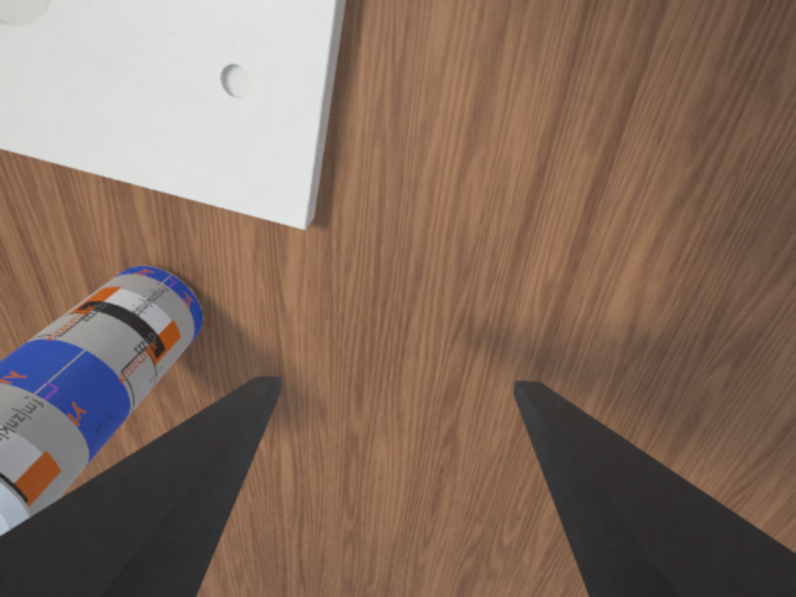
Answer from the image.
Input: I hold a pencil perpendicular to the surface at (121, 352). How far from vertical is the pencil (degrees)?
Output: approximately 90°
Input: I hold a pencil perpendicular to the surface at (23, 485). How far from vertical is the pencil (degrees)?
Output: approximately 90°
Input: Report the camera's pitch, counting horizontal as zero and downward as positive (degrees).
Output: approximately 58°
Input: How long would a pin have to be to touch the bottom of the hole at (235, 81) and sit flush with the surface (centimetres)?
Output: approximately 0.3 cm
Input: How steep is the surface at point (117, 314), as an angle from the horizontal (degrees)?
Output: approximately 90°
